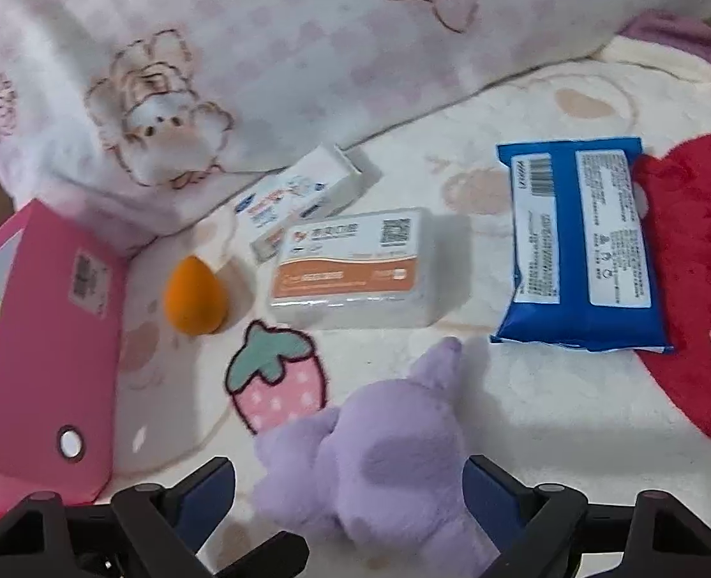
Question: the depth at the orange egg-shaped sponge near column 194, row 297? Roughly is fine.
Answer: 28 cm

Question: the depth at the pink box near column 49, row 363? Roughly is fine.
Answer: 26 cm

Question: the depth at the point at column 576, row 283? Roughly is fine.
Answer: 20 cm

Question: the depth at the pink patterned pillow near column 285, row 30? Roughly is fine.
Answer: 28 cm

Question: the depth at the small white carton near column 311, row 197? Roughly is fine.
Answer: 29 cm

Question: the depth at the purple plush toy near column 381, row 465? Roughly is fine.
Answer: 18 cm

